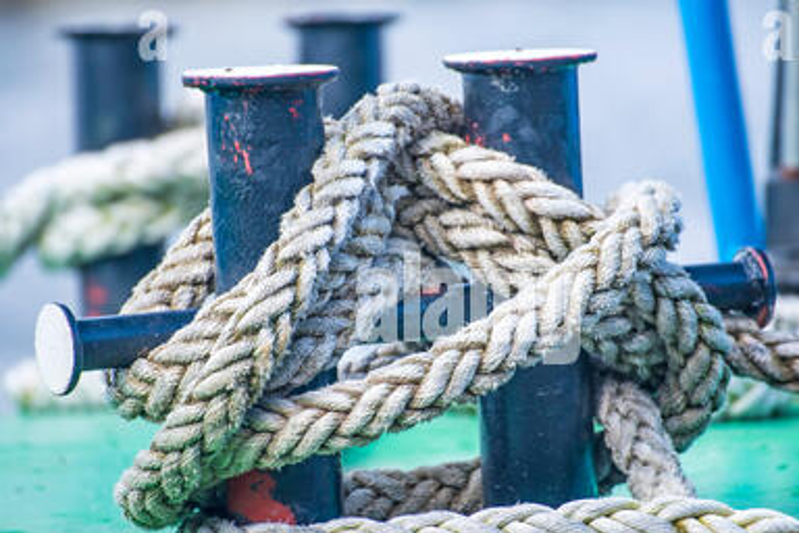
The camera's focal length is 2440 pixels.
the dark blue metal post seen at [542, 392] estimated length = 39cm
true width of the blurred dock post seen at [344, 53] = 13cm
longest extent of the black metal bitt seen at [410, 317] = 61cm
length of the black bollard post seen at [250, 223] = 37cm
farther one between the black bollard post seen at [250, 223] and the blurred dock post seen at [344, 53] = the blurred dock post
viewer distance to the dark blue metal post seen at [542, 392] = 211cm
